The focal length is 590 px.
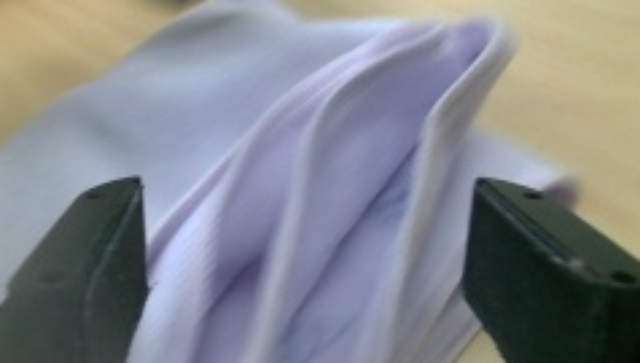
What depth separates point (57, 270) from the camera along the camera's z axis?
0.069 meters

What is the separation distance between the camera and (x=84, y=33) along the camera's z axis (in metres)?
0.325

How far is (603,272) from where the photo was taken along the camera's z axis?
7.3cm

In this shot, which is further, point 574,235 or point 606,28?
point 606,28

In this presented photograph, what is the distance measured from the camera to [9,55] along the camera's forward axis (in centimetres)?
32.5

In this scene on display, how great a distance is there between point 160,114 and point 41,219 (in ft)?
0.227

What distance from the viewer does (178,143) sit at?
24.6cm

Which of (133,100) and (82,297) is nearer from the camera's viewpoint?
(82,297)

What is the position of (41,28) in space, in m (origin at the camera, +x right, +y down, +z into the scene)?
(-0.169, -0.093, 0.337)

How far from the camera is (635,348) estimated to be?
0.072 meters

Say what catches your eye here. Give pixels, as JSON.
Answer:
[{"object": "stacked pleats", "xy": [318, 251]}]

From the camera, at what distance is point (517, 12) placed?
0.920ft

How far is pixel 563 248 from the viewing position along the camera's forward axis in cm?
8.0

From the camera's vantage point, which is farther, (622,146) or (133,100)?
(133,100)

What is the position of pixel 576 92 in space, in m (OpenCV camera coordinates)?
(0.101, -0.035, 0.245)

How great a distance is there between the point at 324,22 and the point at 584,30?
0.113 meters

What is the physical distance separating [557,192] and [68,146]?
20.5 centimetres
